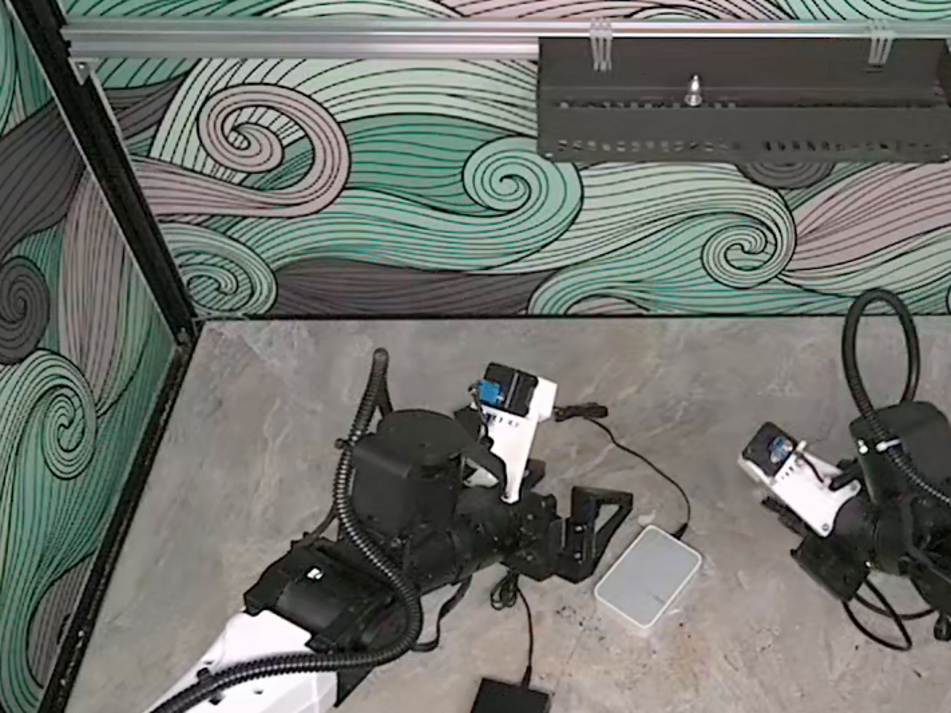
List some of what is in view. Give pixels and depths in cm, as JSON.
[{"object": "black power adapter with cable", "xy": [504, 594], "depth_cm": 98.5}]
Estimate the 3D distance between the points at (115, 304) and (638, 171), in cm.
62.8
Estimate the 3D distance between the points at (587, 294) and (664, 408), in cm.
19.9
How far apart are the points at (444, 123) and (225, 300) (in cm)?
40.7
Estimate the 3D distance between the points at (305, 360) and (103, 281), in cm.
23.9
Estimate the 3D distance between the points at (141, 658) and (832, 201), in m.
0.905
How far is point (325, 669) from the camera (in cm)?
53.3
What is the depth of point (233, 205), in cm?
117.9
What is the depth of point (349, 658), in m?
0.555
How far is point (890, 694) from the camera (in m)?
0.926
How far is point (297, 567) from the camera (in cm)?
57.7
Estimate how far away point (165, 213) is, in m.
1.169
